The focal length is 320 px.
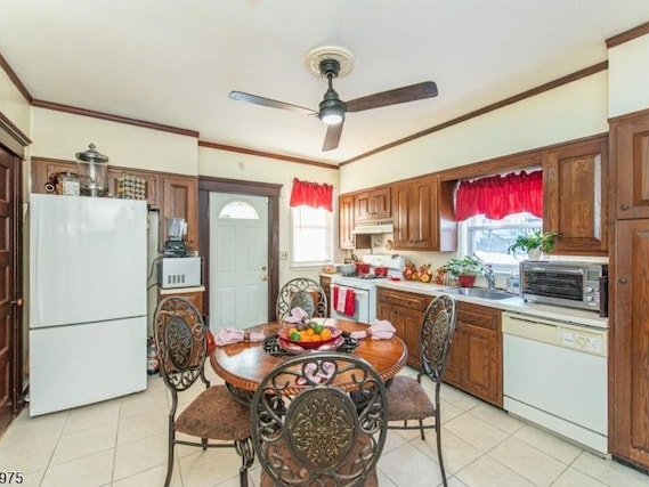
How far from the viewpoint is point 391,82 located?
8.33 ft

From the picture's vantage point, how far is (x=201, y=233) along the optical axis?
13.4ft

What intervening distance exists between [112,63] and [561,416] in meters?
4.05

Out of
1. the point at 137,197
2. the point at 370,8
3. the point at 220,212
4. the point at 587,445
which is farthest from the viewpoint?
the point at 220,212

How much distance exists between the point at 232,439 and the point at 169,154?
3.17 m

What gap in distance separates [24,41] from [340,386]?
113 inches

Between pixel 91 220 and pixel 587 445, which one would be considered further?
pixel 91 220

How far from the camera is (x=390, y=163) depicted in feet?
13.8

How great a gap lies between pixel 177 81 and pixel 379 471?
316cm

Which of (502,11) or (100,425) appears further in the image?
(100,425)

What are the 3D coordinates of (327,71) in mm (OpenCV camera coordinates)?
(23, -1179, 2193)

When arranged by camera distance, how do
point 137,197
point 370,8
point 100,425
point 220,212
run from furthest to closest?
point 220,212
point 137,197
point 100,425
point 370,8

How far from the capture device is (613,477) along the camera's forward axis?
6.13 ft

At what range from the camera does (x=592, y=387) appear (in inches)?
81.2

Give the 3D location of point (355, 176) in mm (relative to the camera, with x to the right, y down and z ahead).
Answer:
(470, -1027, 4887)

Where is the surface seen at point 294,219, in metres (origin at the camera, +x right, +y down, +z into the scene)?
(-0.45, -0.36, 4.86)

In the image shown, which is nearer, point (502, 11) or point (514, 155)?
point (502, 11)

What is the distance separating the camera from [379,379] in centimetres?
119

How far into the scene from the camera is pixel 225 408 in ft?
5.78

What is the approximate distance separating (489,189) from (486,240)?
55 centimetres

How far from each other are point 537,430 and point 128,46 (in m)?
3.92

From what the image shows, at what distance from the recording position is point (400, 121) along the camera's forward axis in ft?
11.3

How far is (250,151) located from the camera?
14.6ft
